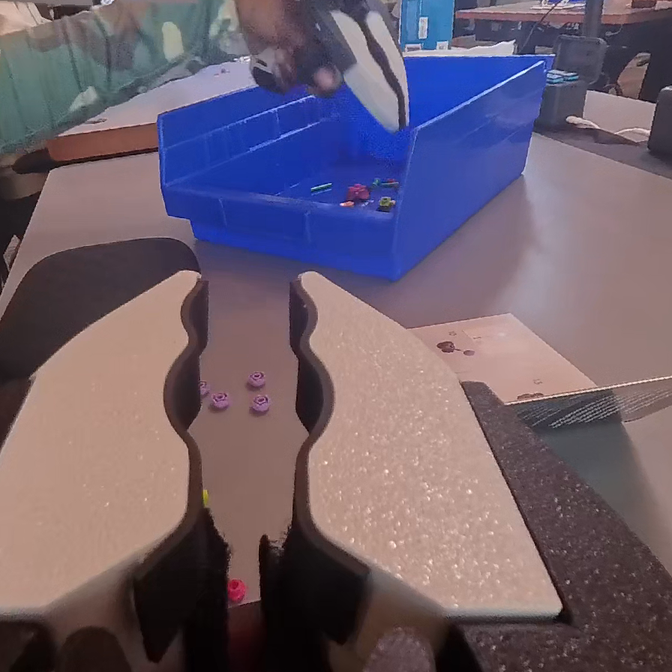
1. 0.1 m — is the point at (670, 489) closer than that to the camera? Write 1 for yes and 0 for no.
0
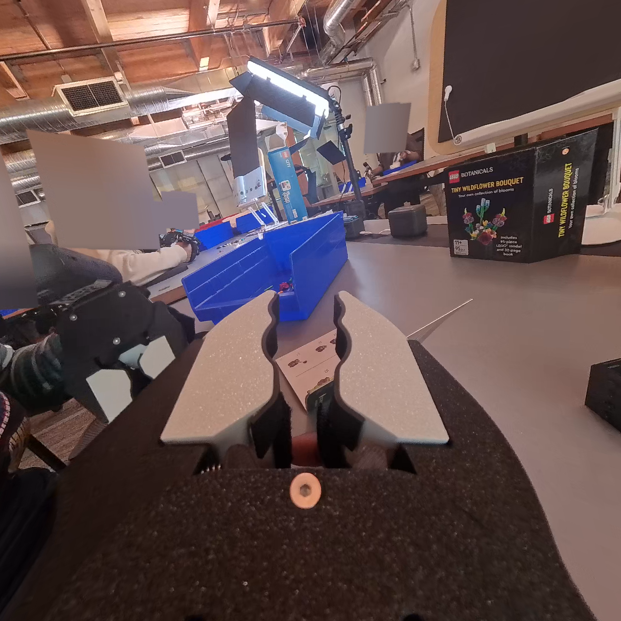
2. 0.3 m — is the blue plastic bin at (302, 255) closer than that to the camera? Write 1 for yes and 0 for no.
0
